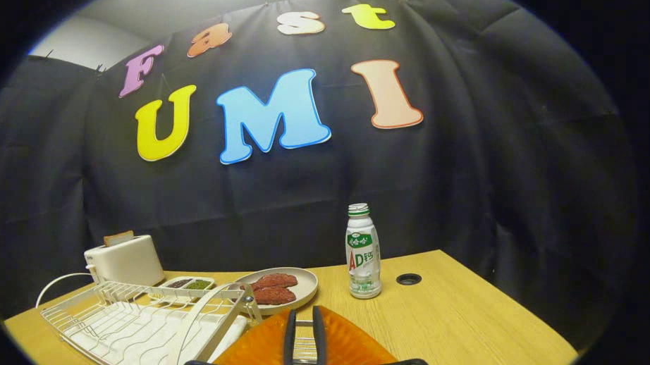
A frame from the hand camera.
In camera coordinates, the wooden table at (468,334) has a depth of 19 centimeters.
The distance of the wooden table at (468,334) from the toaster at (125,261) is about 74 centimeters.
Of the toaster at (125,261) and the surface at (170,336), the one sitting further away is the toaster at (125,261).
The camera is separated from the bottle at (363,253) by 36 centimeters.
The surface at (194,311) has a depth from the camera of 16 centimeters.
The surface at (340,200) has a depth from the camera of 61 centimeters.
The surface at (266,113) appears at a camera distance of 65 centimeters.
